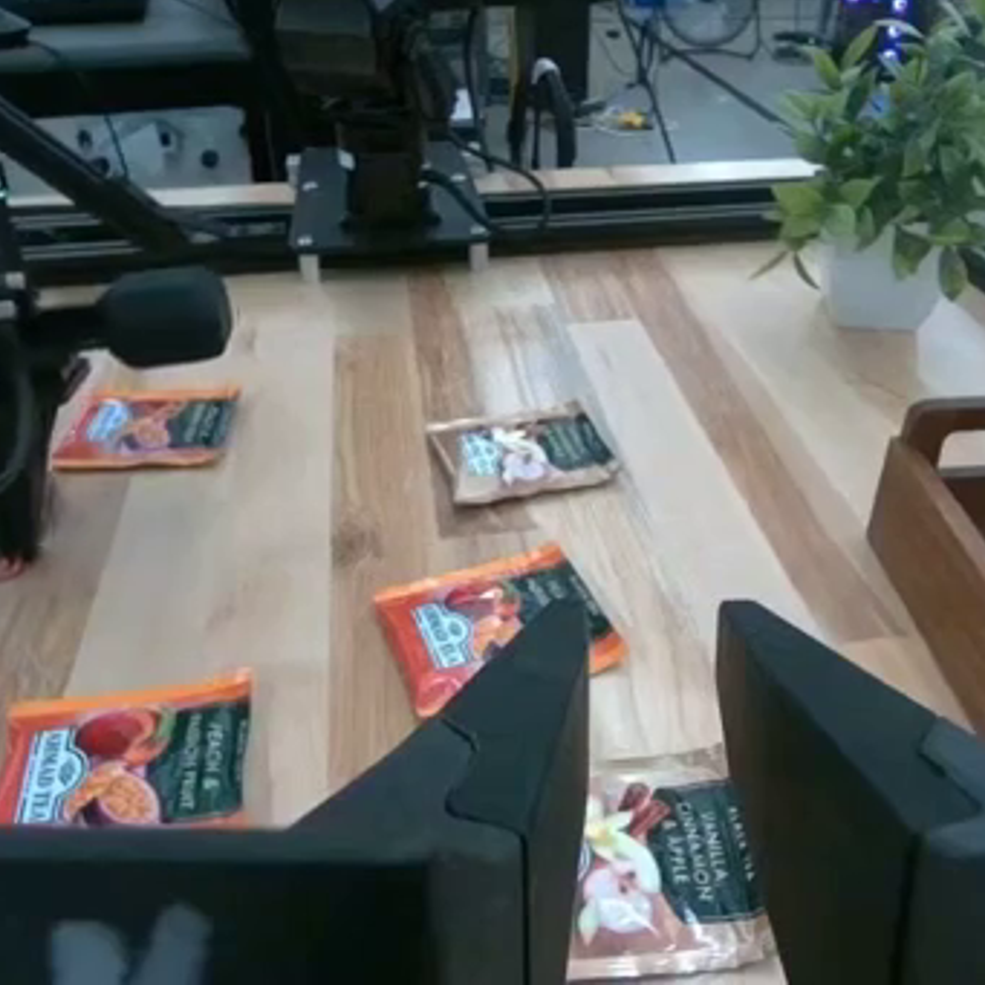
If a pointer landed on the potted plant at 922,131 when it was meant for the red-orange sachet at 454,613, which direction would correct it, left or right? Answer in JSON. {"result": "left"}
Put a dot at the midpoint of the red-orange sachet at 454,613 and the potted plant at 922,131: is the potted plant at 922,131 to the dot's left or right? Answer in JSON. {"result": "right"}
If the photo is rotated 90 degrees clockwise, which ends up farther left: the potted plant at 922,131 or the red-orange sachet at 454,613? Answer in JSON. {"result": "the red-orange sachet"}
